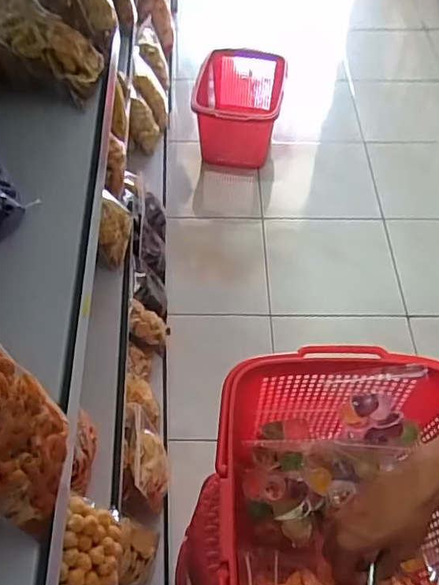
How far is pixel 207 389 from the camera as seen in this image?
4.957 ft

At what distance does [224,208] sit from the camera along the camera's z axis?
2117 millimetres

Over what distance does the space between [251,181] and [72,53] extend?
1442 millimetres

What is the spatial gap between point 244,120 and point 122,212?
103.1 centimetres

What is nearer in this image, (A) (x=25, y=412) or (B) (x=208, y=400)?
(A) (x=25, y=412)

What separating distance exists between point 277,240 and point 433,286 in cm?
59.6

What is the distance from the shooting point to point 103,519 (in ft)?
1.841

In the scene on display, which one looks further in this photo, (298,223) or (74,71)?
(298,223)

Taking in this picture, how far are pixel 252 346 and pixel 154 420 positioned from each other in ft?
1.685

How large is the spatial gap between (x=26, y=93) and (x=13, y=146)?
0.063 meters

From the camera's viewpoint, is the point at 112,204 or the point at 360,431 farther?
the point at 112,204

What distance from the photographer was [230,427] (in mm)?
540

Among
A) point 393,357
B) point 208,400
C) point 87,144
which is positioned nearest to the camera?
point 393,357

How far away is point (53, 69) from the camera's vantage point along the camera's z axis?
634mm

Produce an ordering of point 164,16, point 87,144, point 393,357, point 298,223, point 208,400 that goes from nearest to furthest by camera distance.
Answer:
point 393,357 < point 87,144 < point 208,400 < point 298,223 < point 164,16

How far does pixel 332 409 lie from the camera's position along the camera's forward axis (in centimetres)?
66.4

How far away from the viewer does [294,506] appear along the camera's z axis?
0.599 m

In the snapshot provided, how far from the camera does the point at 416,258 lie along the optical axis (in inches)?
73.72

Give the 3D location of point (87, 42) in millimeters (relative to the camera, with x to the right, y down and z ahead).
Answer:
(-160, -293, 675)

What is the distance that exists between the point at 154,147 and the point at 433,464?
161.4 cm

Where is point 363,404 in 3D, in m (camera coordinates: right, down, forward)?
(0.178, 0.140, 0.618)

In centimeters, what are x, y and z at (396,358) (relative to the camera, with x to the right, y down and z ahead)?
(21.0, 8.2, 60.8)

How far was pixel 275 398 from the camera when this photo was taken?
641 mm
